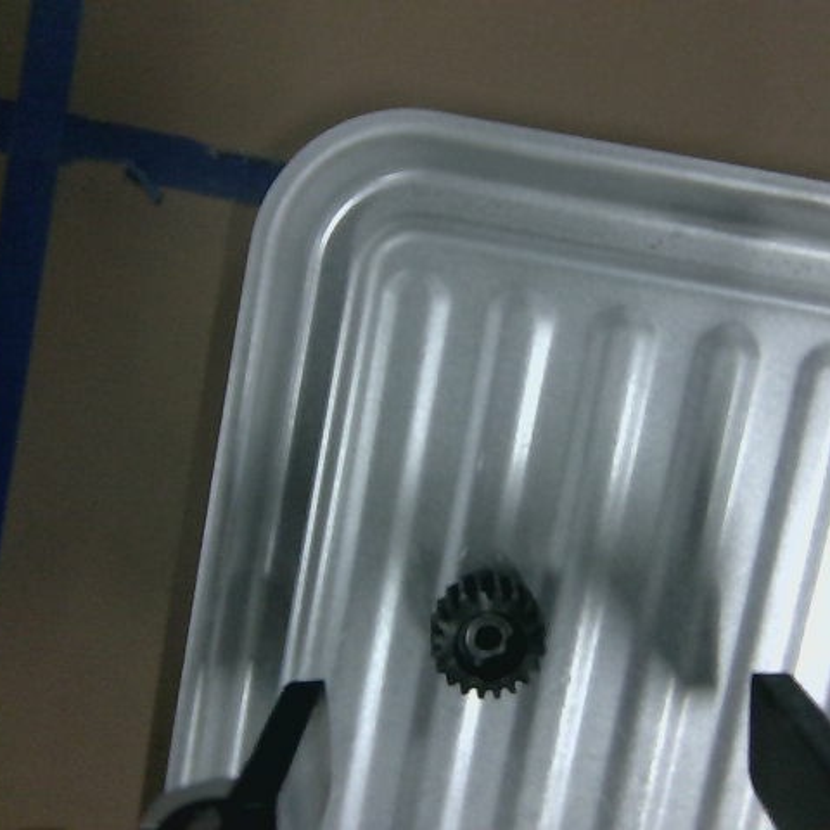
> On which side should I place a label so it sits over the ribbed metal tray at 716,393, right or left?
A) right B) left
A)
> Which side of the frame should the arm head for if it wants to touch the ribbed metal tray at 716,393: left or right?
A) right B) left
A)
